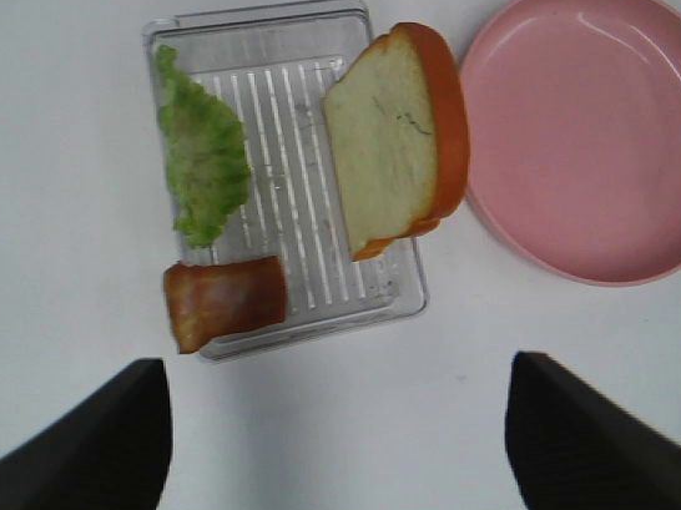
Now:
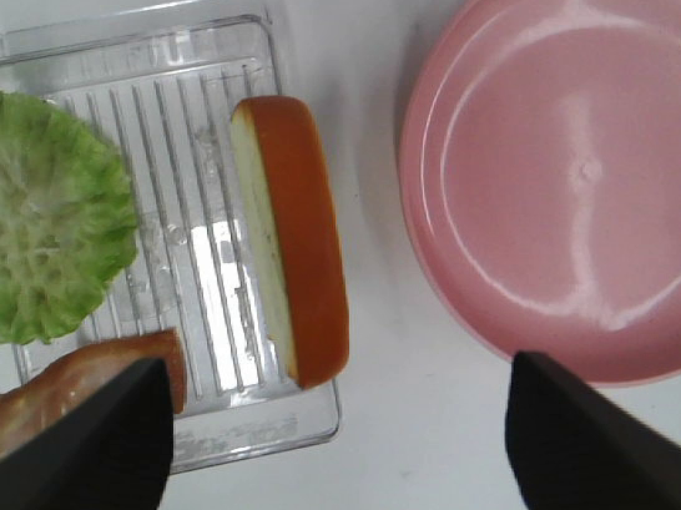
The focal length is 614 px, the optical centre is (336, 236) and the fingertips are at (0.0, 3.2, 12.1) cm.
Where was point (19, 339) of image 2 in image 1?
[186, 232]
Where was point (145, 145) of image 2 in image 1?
[260, 115]
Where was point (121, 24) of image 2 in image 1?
[256, 18]
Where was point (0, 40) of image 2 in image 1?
[176, 20]
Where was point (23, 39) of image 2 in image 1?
[190, 20]
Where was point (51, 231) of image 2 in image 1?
[192, 169]
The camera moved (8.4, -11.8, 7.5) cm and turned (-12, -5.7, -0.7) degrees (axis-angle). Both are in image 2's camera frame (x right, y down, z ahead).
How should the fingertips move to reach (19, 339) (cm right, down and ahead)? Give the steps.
Same point in image 1: (186, 232)
Lens distortion: small
Corrected for the turn = (186, 232) rotated by (12, 5.7, 0.7) degrees = (248, 101)
Parallax in y = 101 − 339 = -238 px
Pixels from centre = 101 − 236 = -135 px
Depth = (focal length × move down − pixels from centre × move ahead) / parallax = (614 × (-11.8) − (-135) × 7.5) / (-238) = (-7245.2 − (-1012.5)) / (-238) = -6232.7 / (-238) = 26.2 cm
Right of the camera ≈ -13.4 cm
Down from the camera ≈ 4.3 cm
Offset = (right, down, depth) − fingertips = (-13.4, 4.3, 26.2) − (0.0, 3.2, 12.1) = (-13.4, 1.1, 14.1) cm
Between the fingers? no
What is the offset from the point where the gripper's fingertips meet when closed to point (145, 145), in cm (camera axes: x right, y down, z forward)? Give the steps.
Same point in image 1: (260, 115)
Lens distortion: small
Corrected for the turn = (260, 115) rotated by (12, 5.7, 0.7) degrees = (321, -26)
Parallax in x = 321 − 145 = 176 px
Pixels from centre = 321 − 336 = -15 px
Depth = (focal length × move right − pixels from centre × move ahead) / parallax = (614 × 8.4 − (-15) × 7.5) / 176 = (5157.6 − (-112.5)) / 176 = 5270.1 / 176 = 29.9 cm
Right of the camera = (x − centre x) × depth / focal length = (145 − 336) × 29.9 / 614 = -9.3 cm
Down from the camera = (y − centre y) × depth / focal length = (145 − 236) × 29.9 / 614 = -4.4 cm
Offset = (right, down, depth) − fingertips = (-9.3, -4.4, 29.9) − (0.0, 3.2, 12.1) = (-9.3, -7.6, 17.8) cm
Between the fingers? no
